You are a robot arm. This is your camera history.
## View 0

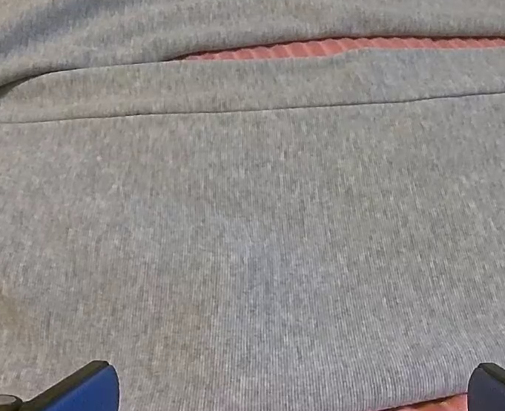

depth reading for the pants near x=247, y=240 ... 26.7 cm
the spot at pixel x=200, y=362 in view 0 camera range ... 22.4 cm
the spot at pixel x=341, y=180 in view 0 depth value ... 28.8 cm
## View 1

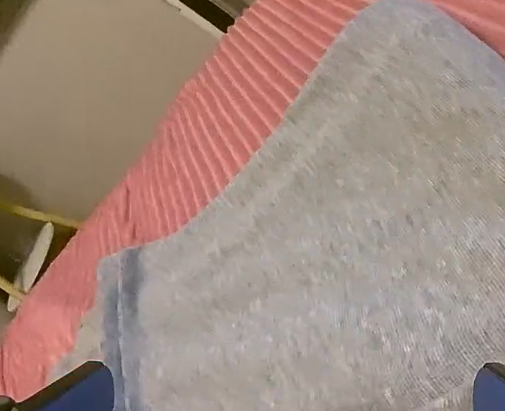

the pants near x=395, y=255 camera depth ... 21.8 cm
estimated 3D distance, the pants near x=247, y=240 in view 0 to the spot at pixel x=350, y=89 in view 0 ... 12.4 cm
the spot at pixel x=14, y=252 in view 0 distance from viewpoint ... 26.6 cm
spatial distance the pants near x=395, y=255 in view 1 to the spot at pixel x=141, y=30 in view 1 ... 176.8 cm
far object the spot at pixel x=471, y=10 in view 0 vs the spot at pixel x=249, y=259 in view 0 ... the spot at pixel x=471, y=10 in view 0
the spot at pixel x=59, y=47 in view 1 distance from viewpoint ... 181.9 cm
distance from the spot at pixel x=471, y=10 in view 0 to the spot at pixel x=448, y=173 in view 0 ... 18.3 cm
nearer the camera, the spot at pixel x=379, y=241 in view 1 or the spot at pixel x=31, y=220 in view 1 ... the spot at pixel x=379, y=241 in view 1
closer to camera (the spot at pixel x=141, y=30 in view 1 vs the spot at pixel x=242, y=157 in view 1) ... the spot at pixel x=242, y=157 in view 1
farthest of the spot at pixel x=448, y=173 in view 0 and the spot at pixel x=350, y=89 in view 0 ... the spot at pixel x=350, y=89 in view 0
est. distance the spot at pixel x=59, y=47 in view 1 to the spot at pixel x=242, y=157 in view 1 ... 164.0 cm
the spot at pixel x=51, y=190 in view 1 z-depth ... 214.3 cm
